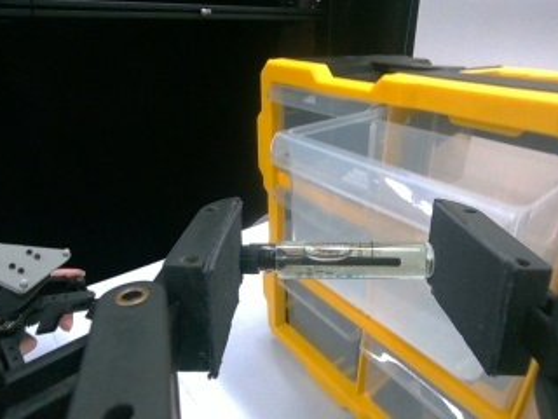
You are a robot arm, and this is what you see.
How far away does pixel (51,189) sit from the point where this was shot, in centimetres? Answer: About 114.2 centimetres from the camera.
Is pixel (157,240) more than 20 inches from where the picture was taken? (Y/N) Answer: Y
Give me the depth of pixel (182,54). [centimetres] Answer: Close to 120.1 centimetres.
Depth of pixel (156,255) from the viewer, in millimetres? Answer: Approximately 1425 millimetres.
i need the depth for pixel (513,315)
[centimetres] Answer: Estimated at 6.6 centimetres.
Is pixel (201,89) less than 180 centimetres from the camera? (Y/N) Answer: Y
